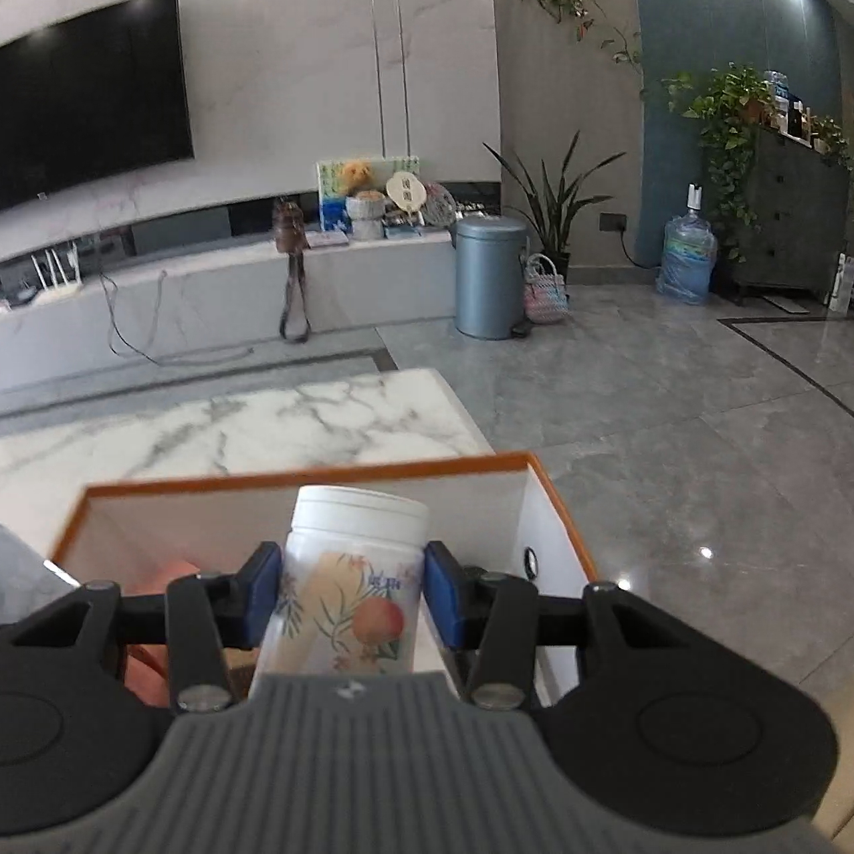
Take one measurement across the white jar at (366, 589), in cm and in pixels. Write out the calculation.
Physical size ≈ 3.6 cm
Endpoints: (282, 580), (420, 595)
Size in the image = √((420 − 282)² + (595 − 580)²) = 139 px
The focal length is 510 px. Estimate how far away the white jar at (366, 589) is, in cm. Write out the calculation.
Distance from the camera = focal length × physical size ÷ size in the image = 510 × 3.6 ÷ 139 = 13.2 cm
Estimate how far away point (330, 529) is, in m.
0.128
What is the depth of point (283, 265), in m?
1.647
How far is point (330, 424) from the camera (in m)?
0.552
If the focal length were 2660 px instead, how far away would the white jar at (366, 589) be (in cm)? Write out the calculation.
Distance from the camera = focal length × physical size ÷ size in the image = 2660 × 3.6 ÷ 139 = 68.9 cm
